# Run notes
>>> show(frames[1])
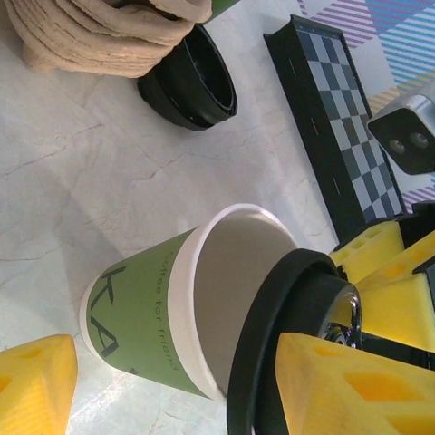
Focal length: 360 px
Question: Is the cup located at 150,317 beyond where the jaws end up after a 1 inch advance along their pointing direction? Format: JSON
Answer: {"answer": true}

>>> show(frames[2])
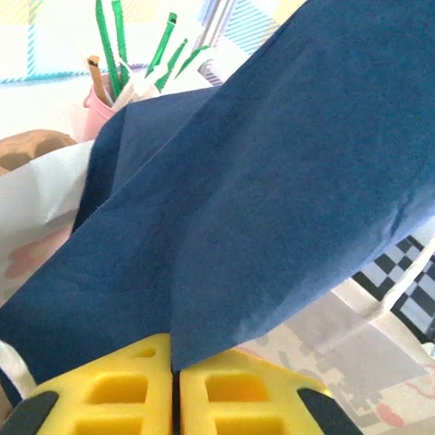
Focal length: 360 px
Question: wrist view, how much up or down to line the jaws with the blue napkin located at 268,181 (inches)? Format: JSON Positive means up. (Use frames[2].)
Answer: {"up_in": 1.9}

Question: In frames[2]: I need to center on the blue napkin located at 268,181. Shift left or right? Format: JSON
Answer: {"answer": "right"}

